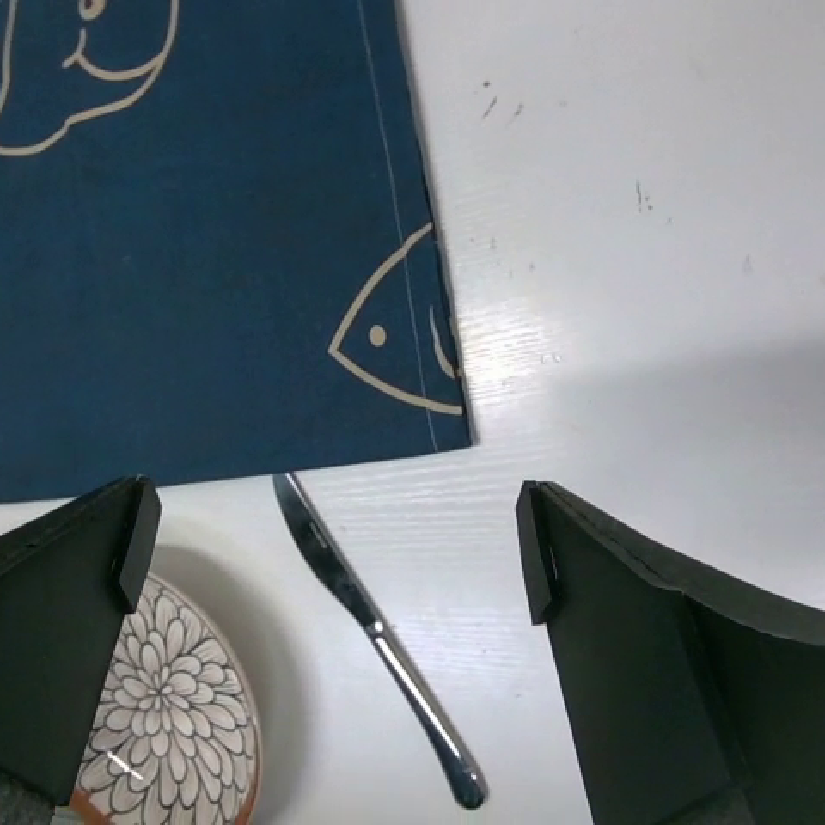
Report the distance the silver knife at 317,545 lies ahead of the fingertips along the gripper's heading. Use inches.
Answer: Roughly 4.5 in ahead of the tips.
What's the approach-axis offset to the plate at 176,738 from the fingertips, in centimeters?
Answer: 4.0 cm forward.
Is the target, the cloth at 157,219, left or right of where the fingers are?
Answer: left
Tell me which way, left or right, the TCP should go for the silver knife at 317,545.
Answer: left
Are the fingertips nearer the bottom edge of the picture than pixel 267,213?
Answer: Yes.
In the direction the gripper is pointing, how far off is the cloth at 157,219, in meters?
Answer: Estimated 0.282 m.
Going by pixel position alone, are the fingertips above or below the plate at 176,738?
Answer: The fingertips appear above the plate at 176,738 in the image.
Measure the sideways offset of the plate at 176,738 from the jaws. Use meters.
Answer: Roughly 0.121 m left.
